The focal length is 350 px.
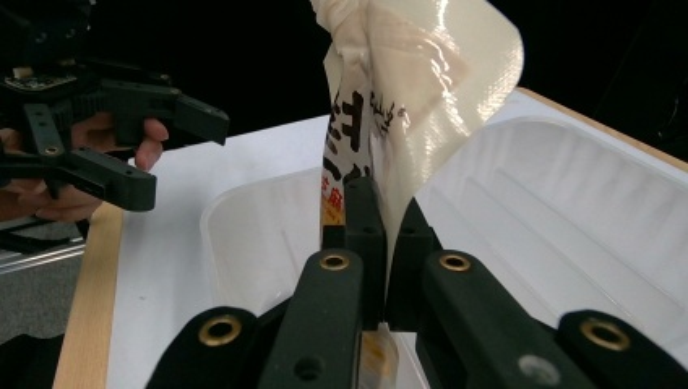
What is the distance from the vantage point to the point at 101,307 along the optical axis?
0.27 metres

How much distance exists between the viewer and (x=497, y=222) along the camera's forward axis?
26.0cm

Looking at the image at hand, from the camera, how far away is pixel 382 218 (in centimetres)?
8.8

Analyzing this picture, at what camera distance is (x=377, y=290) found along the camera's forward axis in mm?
84

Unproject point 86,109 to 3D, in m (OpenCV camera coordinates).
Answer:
(-0.161, -0.053, 0.220)

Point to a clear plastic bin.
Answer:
(567, 201)

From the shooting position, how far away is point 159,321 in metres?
0.23

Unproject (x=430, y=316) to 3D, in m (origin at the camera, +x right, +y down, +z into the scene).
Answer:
(0.018, 0.026, 0.074)

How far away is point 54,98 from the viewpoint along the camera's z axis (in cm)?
20.0

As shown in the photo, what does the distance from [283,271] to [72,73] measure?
17.8 cm

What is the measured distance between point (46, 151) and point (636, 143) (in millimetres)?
526

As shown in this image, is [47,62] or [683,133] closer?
[47,62]

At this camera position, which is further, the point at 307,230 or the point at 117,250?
the point at 117,250

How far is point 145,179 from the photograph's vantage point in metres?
0.17

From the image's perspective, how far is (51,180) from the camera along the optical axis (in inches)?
7.02

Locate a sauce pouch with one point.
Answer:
[406,98]

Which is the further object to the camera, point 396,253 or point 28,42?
point 28,42

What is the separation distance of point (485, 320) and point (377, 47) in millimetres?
61

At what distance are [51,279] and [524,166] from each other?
1325 mm
